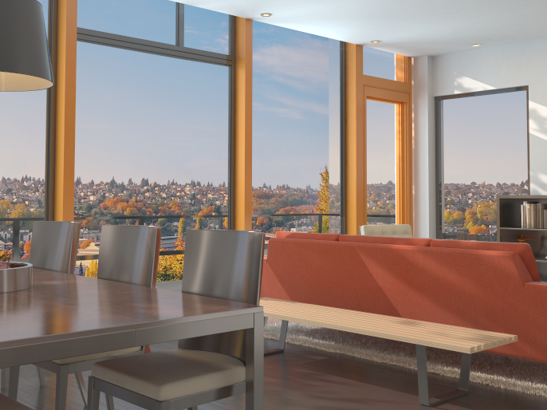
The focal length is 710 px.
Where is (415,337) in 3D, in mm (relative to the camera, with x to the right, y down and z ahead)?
(760, 712, 3886)

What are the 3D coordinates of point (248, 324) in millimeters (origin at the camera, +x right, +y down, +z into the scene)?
(-90, 420, 2528)

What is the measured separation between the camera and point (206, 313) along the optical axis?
2415 millimetres

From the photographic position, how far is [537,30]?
855 centimetres

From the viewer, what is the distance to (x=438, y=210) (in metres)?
10.1

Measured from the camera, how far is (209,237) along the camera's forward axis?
119 inches

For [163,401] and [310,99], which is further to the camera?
[310,99]

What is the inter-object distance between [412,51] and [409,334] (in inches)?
256

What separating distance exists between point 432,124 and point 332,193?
1.98m

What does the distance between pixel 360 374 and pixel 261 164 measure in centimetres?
416

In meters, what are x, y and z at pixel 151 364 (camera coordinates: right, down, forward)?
(-0.46, 0.59, 2.67)

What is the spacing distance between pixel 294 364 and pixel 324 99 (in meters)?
5.01

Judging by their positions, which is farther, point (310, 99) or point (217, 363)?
point (310, 99)

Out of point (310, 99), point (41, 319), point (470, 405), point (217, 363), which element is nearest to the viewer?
point (41, 319)

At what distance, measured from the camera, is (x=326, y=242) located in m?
5.10

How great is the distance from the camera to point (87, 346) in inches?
82.0

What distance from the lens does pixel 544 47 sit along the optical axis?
8935 mm

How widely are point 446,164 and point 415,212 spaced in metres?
0.81

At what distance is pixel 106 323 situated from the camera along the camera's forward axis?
220 centimetres

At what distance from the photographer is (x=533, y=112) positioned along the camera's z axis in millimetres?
9059

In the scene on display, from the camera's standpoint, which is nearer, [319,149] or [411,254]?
[411,254]

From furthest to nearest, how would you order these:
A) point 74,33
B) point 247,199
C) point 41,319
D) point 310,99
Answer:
point 310,99 > point 247,199 > point 74,33 > point 41,319

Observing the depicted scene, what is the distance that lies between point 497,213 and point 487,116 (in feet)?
5.19
